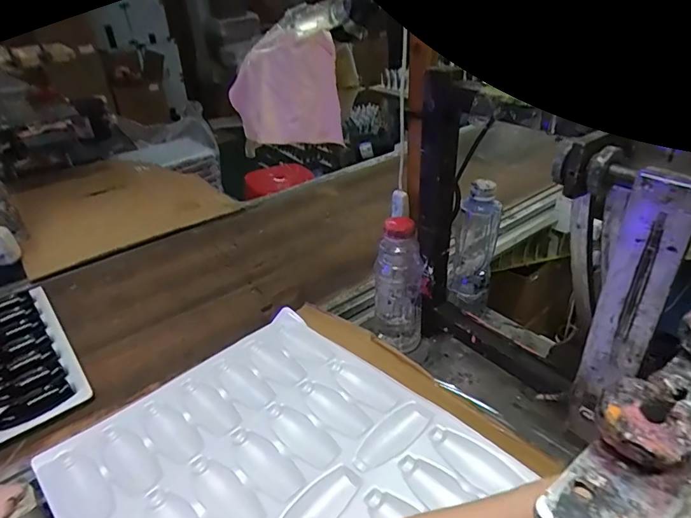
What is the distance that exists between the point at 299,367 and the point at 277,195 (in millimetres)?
672

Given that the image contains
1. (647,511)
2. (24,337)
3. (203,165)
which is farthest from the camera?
(203,165)

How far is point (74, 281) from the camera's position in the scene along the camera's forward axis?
94.8 cm

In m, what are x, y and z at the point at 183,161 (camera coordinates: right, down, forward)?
(-0.742, -0.445, 2.184)

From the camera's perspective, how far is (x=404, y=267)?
0.629 meters

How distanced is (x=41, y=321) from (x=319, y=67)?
2.191 ft

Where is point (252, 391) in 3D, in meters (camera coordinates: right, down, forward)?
(-0.118, 0.169, 0.608)

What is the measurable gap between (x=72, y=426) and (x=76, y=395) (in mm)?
44

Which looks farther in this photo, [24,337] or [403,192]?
[24,337]

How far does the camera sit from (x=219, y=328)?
0.837 meters

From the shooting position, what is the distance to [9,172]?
1.329 m

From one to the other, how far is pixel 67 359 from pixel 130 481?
0.330 m

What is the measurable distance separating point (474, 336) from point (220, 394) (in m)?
0.338

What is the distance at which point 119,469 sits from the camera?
0.520 m

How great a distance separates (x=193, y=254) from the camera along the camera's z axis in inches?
40.11

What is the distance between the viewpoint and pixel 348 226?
1.114 metres

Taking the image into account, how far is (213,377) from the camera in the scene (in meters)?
0.633

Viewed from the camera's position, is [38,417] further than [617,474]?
Yes

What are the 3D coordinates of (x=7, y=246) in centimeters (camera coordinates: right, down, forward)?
(-68.1, -2.5, 96.2)

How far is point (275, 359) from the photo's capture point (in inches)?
25.64

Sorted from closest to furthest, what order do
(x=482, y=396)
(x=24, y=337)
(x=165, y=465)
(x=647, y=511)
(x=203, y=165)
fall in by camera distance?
(x=647, y=511) → (x=165, y=465) → (x=482, y=396) → (x=24, y=337) → (x=203, y=165)

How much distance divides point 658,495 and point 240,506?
41.2 cm

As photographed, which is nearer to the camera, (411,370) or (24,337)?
(411,370)
